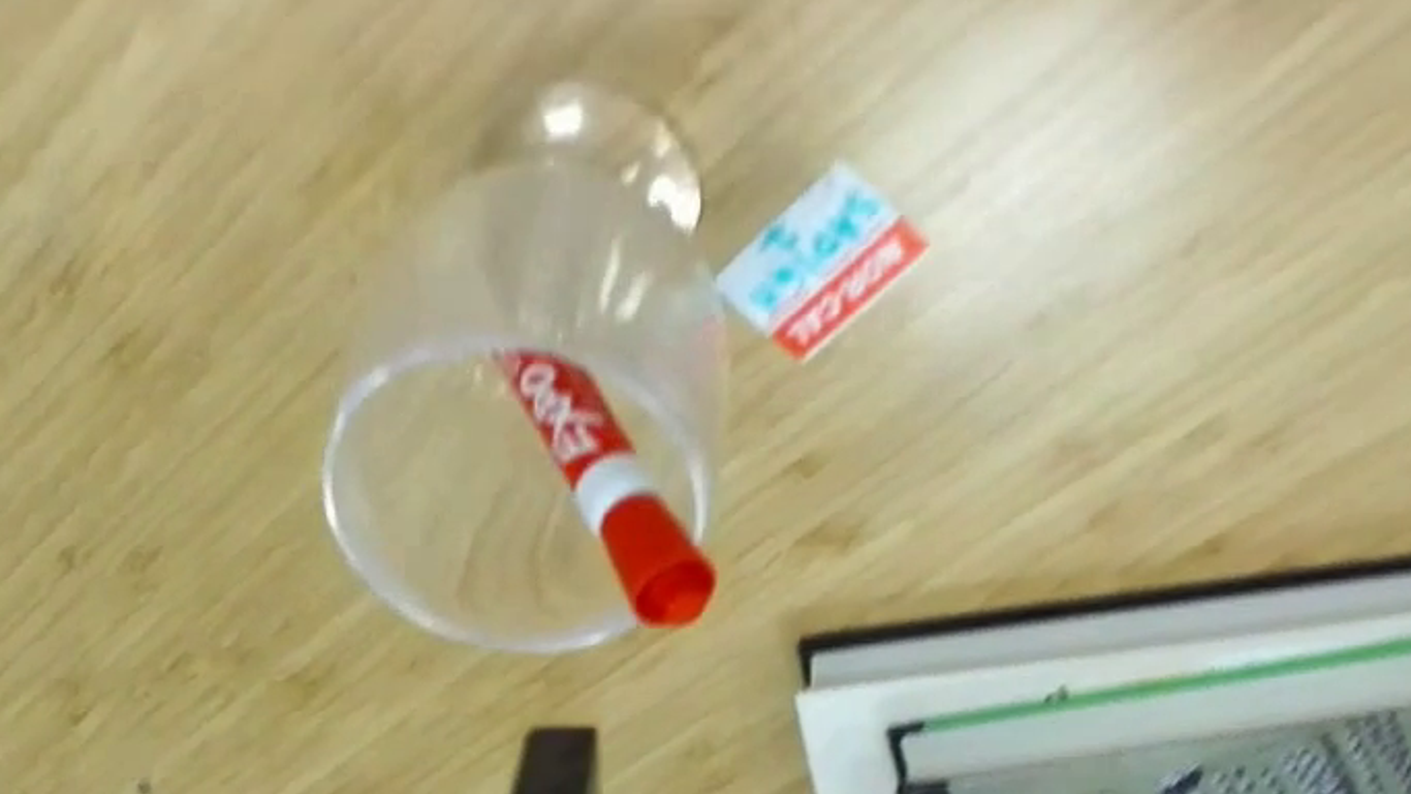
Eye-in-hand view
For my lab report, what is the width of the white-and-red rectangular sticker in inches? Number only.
1.4
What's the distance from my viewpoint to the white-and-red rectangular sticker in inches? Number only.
16.8
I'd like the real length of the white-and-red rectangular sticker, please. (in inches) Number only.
2.1
